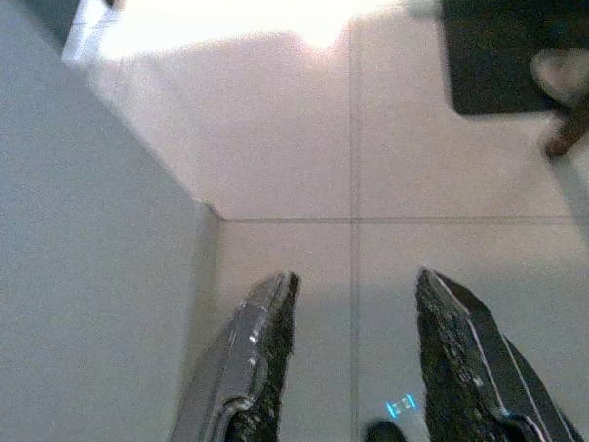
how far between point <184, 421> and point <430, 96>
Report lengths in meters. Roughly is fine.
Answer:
0.89 meters
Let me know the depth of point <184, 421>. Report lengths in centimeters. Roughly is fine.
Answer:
7 centimeters
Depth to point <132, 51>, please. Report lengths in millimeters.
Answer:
1051 millimeters
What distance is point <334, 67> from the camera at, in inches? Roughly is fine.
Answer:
36 inches
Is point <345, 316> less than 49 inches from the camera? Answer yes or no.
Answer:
yes
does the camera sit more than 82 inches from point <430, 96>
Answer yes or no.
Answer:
no
